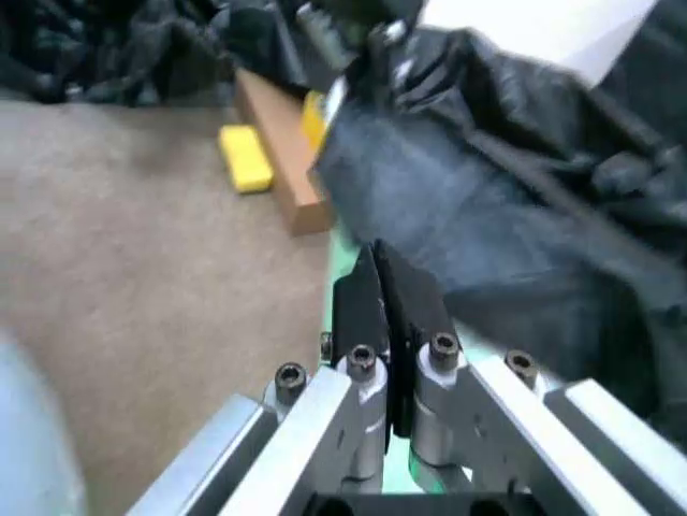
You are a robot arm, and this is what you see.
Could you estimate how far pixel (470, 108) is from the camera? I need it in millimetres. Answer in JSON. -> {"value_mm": 299}
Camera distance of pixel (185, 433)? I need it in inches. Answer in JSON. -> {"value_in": 15.6}
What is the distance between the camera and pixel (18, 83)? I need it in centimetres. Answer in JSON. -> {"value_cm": 53.0}
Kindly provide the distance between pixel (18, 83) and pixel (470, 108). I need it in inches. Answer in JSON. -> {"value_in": 26.0}
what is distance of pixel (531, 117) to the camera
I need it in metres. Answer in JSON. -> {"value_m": 0.286}
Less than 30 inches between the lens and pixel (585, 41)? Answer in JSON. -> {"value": true}
